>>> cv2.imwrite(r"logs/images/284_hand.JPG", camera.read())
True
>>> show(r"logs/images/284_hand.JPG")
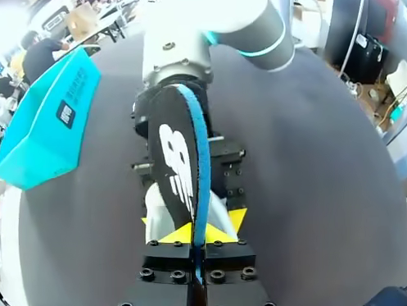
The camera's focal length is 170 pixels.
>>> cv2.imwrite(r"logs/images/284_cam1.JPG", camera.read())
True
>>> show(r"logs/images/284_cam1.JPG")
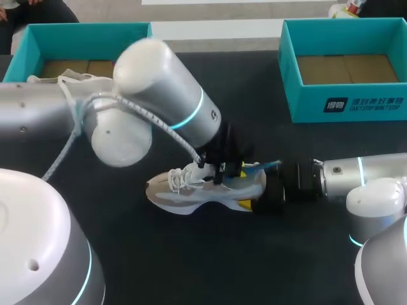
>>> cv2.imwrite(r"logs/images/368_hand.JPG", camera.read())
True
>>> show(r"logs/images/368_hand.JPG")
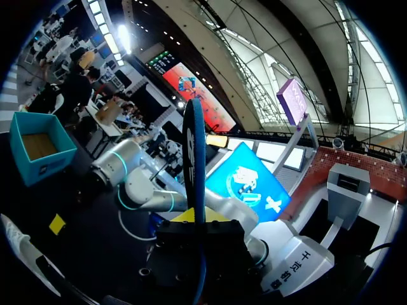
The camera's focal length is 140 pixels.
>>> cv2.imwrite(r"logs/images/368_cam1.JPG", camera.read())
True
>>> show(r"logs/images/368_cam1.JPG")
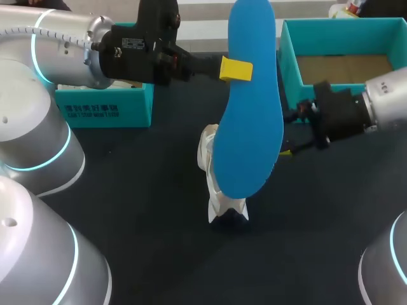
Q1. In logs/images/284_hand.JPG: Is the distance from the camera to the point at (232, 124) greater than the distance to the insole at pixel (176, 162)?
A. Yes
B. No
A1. A

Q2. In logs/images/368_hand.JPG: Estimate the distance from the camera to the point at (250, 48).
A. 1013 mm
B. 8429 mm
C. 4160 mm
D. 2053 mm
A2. C

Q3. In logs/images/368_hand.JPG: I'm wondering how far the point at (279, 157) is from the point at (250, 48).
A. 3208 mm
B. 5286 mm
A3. B

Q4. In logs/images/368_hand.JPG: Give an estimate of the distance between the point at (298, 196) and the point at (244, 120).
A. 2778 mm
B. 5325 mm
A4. B

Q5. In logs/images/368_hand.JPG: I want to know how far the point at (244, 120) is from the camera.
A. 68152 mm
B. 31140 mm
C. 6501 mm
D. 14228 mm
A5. C

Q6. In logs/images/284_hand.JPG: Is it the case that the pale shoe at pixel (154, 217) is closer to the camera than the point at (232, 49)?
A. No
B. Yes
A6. B

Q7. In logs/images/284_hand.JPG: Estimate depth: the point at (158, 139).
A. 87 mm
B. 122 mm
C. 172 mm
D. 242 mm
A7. B

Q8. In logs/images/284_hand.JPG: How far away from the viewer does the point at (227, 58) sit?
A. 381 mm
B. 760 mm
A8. A

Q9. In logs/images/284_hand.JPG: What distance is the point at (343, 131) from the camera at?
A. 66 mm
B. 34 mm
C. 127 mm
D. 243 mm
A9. D

